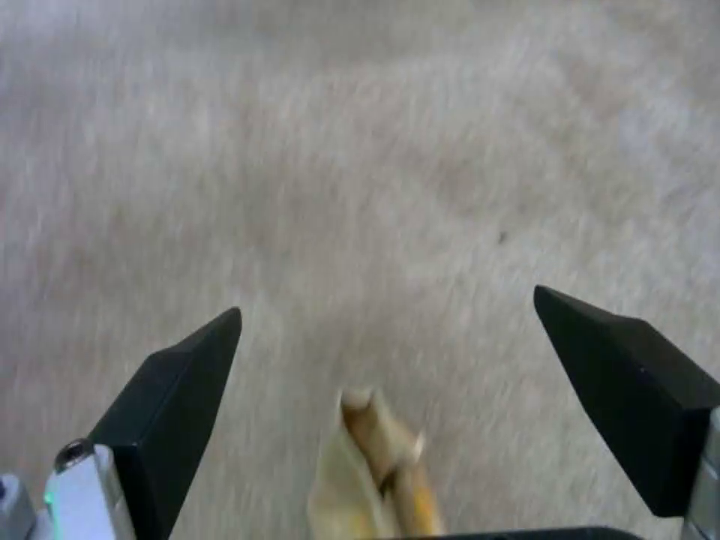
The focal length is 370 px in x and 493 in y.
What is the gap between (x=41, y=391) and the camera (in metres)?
0.223

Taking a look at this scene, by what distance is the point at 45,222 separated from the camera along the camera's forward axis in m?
0.275

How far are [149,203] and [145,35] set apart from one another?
0.184 meters

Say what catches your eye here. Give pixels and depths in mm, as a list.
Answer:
- crumpled tan paper bag [375, 473]: 183 mm

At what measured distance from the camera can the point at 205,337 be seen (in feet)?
0.342

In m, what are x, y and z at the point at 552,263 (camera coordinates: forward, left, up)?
(0.313, -0.163, 0.002)

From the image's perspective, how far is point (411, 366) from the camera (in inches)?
10.15

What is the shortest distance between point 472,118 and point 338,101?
0.140m

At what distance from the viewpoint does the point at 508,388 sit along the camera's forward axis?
25.9 centimetres

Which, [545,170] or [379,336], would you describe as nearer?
[379,336]

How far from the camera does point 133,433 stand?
7.5cm

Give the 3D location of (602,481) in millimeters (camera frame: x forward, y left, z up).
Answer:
(237, -157, -104)

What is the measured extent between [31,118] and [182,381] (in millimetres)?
353

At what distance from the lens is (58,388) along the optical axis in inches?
8.85

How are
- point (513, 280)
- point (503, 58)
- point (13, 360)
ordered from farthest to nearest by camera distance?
point (503, 58)
point (513, 280)
point (13, 360)

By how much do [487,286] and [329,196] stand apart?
5.60 inches

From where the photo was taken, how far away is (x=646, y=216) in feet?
1.155
